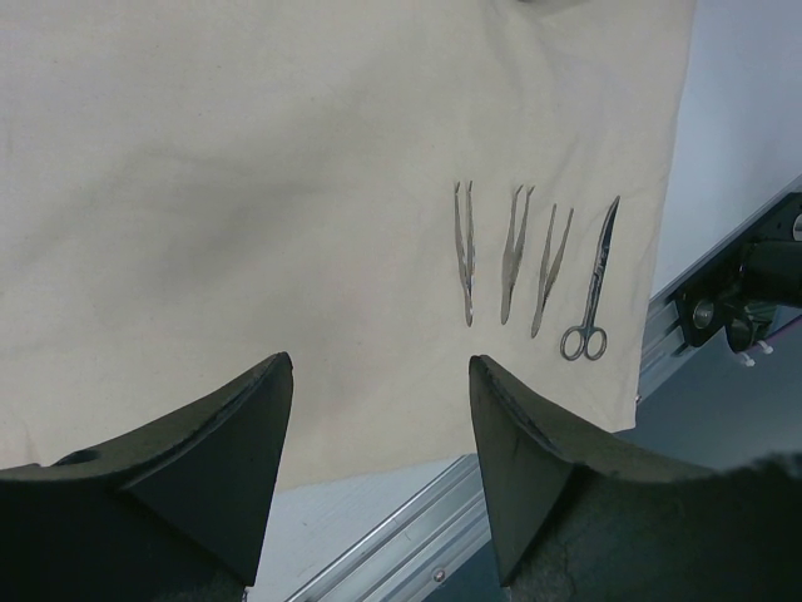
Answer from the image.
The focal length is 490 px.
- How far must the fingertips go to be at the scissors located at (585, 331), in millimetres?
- ~304 mm
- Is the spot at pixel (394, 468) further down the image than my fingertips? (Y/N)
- Y
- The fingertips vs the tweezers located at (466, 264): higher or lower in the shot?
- Lower
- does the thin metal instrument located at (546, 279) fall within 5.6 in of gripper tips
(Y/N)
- N
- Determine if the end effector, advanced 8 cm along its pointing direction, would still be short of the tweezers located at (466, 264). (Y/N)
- Y
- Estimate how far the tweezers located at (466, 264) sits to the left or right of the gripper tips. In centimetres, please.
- Right by 5.0 cm
